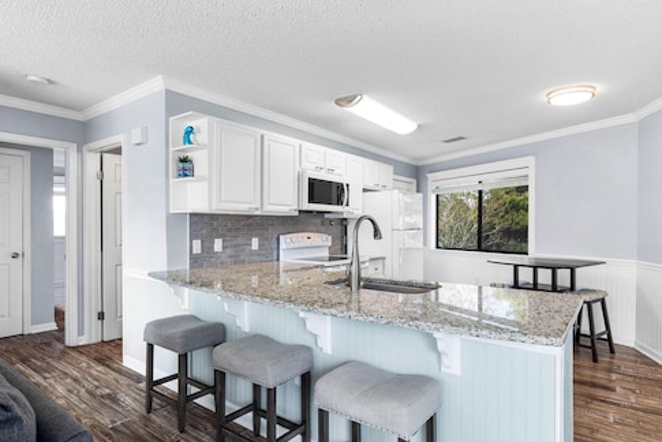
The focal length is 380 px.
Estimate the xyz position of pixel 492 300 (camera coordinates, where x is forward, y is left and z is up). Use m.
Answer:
(1.72, -0.75, -0.37)

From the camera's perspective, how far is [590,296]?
321 cm

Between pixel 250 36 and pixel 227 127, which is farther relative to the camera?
pixel 227 127

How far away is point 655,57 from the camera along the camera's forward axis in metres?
2.52

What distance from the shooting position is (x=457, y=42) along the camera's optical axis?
7.87ft

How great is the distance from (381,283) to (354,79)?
1.62 metres

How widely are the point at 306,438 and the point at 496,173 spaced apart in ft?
13.9

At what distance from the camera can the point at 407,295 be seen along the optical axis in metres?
1.88

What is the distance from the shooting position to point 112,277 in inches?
169

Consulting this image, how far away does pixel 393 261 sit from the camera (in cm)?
505

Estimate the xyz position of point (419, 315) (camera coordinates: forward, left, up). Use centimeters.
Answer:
(145, -35, -37)

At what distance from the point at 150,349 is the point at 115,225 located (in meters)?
2.28

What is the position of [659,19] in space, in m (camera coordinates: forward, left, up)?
(2.07, -1.85, 1.13)

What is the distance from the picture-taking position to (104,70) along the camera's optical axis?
2.99 metres

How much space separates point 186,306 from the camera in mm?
2868

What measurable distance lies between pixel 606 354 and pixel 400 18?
3588 mm

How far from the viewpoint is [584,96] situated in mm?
3011

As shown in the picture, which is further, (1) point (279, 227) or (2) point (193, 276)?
(1) point (279, 227)

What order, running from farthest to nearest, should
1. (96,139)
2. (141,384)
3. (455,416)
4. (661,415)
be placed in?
(96,139)
(141,384)
(661,415)
(455,416)

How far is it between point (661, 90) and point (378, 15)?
2681 mm

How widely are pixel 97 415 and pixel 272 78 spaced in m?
2.66

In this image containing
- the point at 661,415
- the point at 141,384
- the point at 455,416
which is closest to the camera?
the point at 455,416

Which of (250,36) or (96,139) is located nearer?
(250,36)
